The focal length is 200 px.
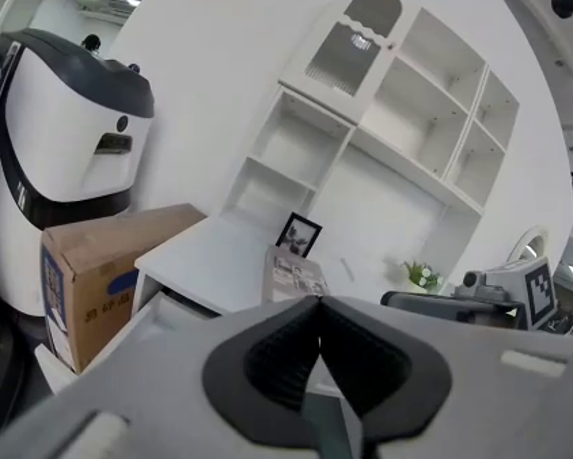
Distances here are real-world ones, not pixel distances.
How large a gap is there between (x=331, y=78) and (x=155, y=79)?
2.947 feet

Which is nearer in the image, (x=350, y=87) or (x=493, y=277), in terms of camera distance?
(x=493, y=277)

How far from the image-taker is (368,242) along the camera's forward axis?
38.22 inches

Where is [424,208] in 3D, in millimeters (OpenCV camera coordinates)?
(714, -94, 914)

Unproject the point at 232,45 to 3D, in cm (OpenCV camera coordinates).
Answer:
(-29.0, -84.9, 73.8)

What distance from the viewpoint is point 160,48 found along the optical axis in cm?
75.5

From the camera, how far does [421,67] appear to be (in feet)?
2.304

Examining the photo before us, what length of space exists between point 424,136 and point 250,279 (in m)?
1.005

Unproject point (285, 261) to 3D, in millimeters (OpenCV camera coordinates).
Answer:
(-3, 93, 602)

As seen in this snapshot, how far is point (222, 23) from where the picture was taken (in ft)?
2.322

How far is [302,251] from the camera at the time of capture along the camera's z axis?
2.325 feet

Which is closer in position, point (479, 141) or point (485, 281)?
point (485, 281)

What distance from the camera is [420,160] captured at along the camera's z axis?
2.665ft

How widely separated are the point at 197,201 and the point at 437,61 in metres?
1.430

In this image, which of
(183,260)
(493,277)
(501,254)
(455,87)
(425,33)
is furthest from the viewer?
(501,254)

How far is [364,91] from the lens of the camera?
1.825 feet

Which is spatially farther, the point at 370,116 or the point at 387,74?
the point at 370,116

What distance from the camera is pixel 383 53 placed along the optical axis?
0.508 m

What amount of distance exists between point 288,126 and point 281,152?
0.122 meters

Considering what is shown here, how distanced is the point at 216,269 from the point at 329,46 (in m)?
0.779

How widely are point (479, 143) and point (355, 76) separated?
2.347 feet

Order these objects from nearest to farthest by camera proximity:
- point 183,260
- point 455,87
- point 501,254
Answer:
point 183,260
point 455,87
point 501,254

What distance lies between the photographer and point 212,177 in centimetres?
91.9
